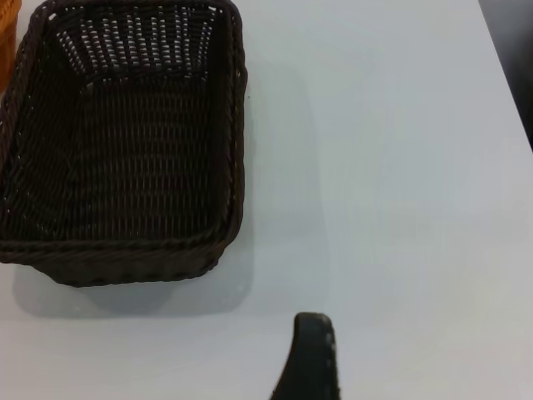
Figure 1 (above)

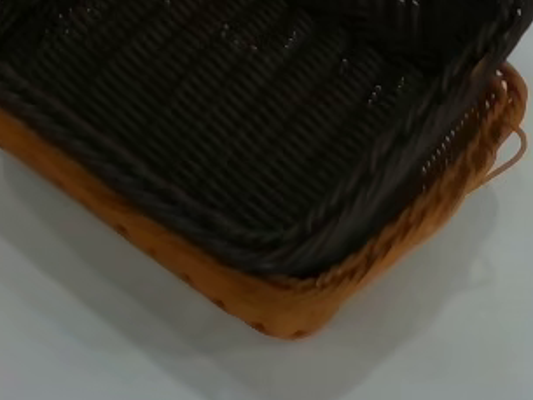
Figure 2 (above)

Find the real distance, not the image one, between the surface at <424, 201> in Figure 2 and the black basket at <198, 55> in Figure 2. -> Around 19 cm.
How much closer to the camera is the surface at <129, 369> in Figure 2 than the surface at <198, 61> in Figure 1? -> 9 cm.
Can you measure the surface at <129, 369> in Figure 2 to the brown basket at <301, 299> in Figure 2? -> Around 12 cm.
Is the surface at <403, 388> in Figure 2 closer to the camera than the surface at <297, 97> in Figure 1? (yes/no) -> Yes.
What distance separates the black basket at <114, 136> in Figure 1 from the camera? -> Around 57 cm.
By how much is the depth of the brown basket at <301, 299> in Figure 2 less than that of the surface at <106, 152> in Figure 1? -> 12 cm.
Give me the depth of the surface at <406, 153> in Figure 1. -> Around 58 cm.
